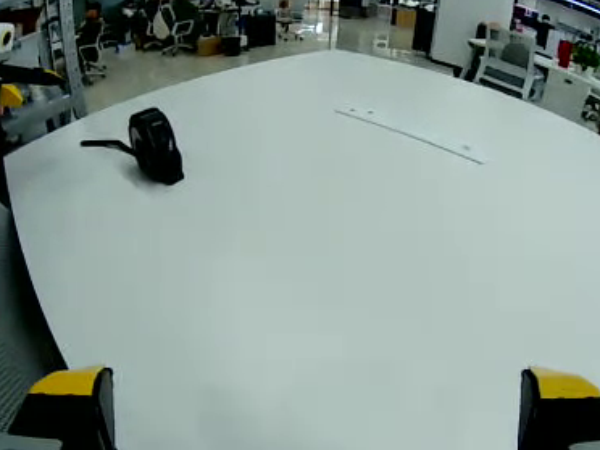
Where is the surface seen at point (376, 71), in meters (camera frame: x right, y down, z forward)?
(0.238, -0.477, 0.974)

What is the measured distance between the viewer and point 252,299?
29.3 cm

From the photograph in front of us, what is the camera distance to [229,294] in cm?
29.7

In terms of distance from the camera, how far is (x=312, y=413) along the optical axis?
0.700 feet

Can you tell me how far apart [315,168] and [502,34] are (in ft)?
9.154

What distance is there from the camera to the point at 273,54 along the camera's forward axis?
410.3 centimetres

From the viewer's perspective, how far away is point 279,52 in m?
4.150

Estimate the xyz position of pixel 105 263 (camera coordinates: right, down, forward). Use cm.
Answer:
(-20.3, 4.2, 31.6)

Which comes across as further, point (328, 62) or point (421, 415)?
point (328, 62)

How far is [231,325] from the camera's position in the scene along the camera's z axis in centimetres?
27.1

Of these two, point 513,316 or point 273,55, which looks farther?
point 273,55

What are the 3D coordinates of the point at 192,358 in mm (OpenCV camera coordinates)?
(-83, 104, 243)

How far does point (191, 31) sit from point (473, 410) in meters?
5.340

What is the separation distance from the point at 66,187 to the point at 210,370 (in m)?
0.377

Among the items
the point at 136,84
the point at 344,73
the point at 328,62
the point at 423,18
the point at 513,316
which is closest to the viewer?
the point at 513,316

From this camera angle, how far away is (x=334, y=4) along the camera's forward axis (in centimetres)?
528.1

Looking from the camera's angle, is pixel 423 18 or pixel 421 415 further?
pixel 423 18

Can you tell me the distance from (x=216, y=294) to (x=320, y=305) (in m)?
0.092

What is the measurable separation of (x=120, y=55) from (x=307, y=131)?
560.7 centimetres

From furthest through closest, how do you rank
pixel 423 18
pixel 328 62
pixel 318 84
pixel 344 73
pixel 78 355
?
pixel 423 18, pixel 328 62, pixel 344 73, pixel 318 84, pixel 78 355

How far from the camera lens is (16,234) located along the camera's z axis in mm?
348

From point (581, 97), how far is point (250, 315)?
371.5cm

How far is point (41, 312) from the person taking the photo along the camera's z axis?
26.4cm
